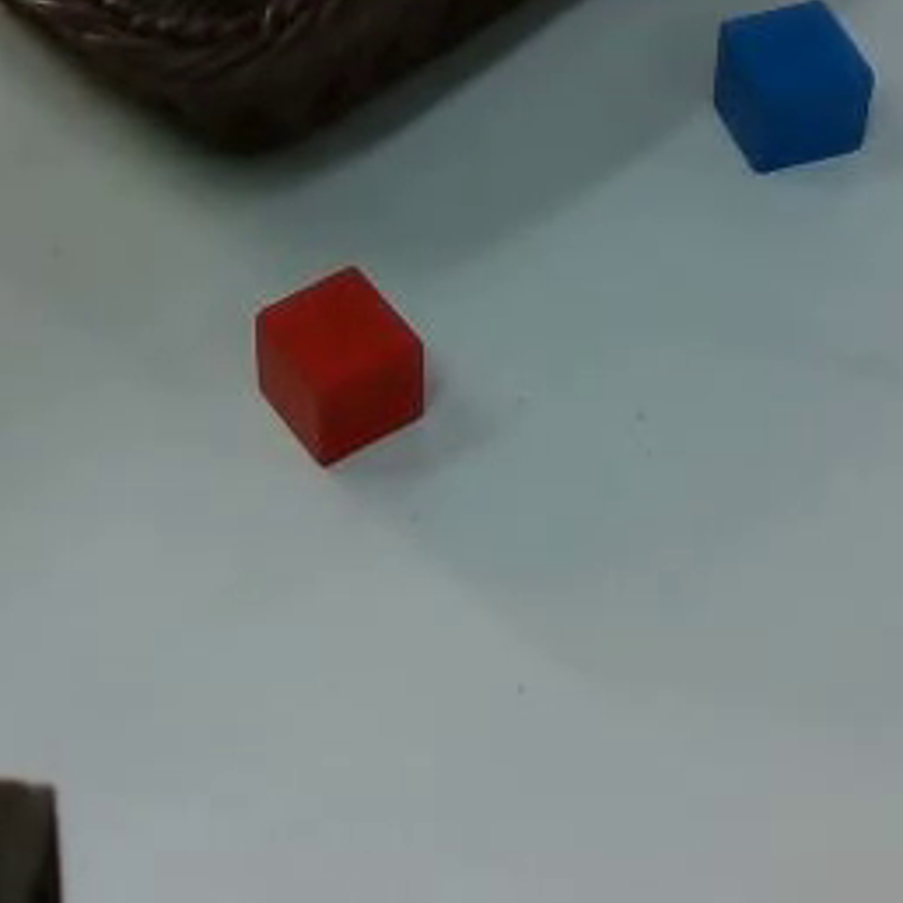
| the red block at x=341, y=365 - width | 3.9 cm |
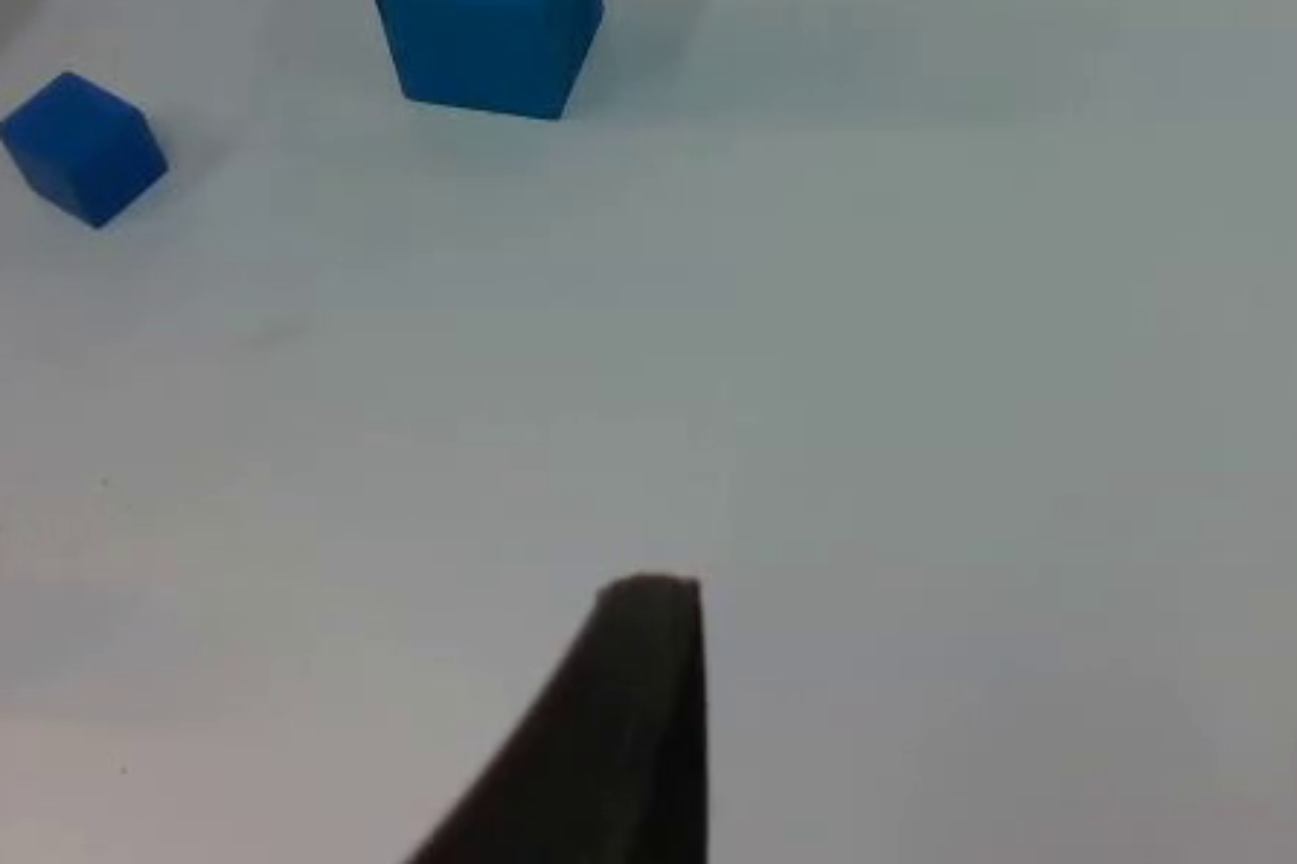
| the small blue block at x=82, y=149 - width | 3.9 cm |
